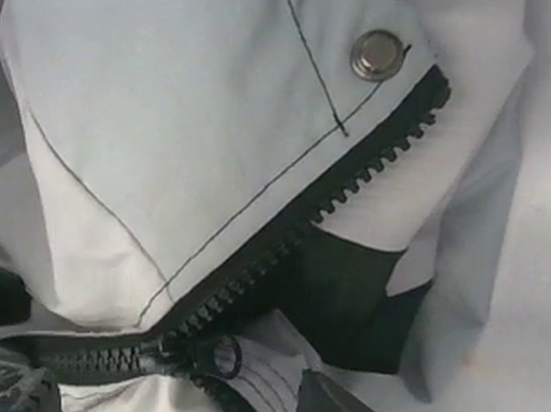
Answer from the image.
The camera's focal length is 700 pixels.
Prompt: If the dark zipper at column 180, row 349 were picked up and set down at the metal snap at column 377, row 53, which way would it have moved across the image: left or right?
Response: Right

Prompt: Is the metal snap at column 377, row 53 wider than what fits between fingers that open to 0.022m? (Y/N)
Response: N

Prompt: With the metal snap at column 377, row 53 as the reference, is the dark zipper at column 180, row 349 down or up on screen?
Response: Down

